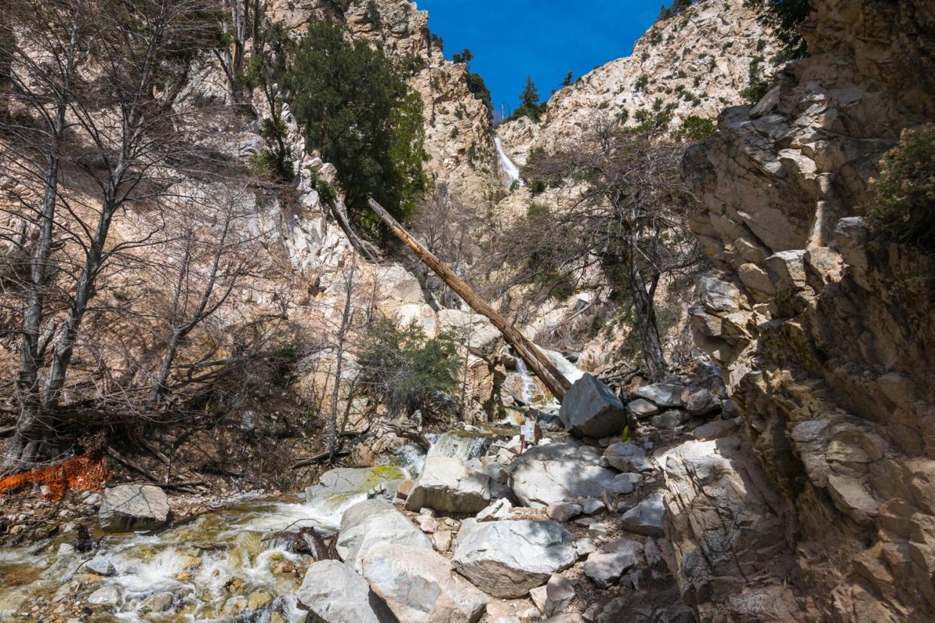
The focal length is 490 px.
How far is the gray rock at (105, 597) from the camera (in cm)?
489.8
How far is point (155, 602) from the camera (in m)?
4.922
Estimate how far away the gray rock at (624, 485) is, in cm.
535.4
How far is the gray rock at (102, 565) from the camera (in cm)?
526.2
